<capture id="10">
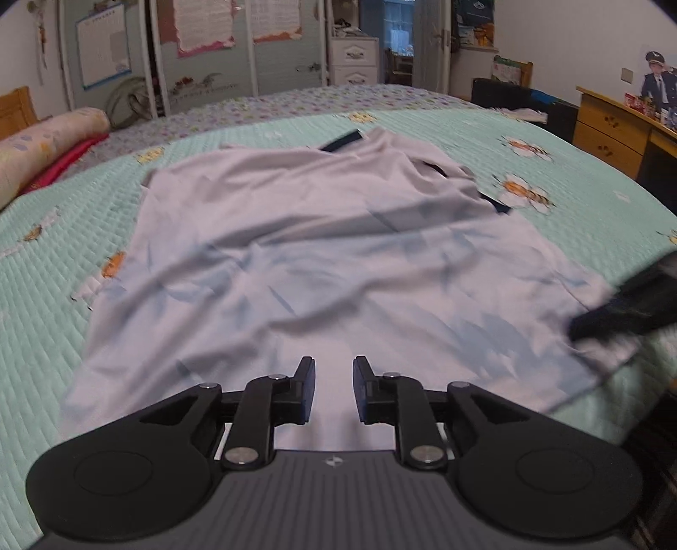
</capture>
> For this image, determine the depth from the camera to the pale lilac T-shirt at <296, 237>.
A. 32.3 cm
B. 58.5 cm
A.
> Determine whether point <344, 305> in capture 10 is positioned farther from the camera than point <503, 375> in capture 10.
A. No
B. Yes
B.
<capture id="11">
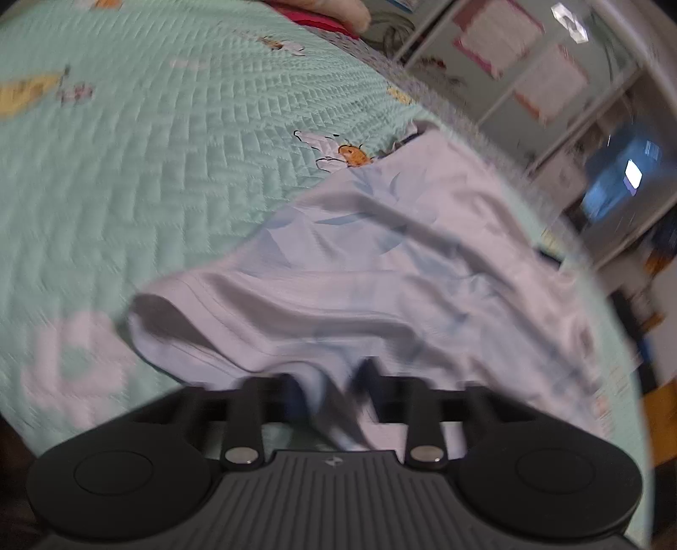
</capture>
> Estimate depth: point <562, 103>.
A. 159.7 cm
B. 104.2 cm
A.
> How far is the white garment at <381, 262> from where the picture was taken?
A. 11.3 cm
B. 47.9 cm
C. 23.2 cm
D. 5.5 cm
C.
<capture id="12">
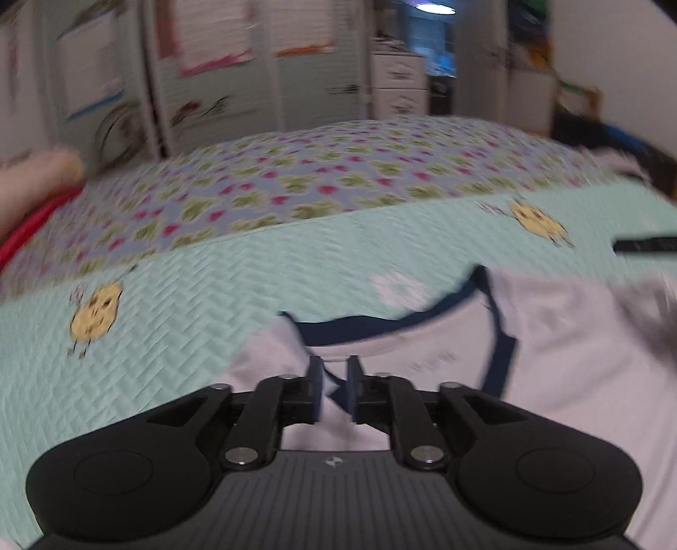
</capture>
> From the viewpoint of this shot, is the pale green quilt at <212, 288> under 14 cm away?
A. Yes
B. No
B.
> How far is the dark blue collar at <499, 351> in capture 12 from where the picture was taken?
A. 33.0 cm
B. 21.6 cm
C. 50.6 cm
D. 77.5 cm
B.
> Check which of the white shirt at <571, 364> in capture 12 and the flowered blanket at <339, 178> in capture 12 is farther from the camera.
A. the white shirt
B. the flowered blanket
B.
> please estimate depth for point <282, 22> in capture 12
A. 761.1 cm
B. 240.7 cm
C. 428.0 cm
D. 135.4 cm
D.
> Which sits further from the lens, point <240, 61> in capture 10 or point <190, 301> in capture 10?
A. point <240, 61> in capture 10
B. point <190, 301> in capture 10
A.
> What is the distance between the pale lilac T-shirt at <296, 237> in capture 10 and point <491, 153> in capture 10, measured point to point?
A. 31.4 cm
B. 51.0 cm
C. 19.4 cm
B.
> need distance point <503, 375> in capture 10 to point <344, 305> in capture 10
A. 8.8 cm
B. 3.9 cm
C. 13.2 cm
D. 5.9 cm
C.
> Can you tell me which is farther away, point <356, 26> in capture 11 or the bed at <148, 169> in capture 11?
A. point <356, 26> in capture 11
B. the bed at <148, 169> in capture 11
A.
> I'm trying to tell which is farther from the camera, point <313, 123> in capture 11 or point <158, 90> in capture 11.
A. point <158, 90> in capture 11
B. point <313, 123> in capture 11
B.
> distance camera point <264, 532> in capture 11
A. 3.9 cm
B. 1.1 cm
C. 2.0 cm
A.
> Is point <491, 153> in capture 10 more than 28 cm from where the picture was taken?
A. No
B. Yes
B.
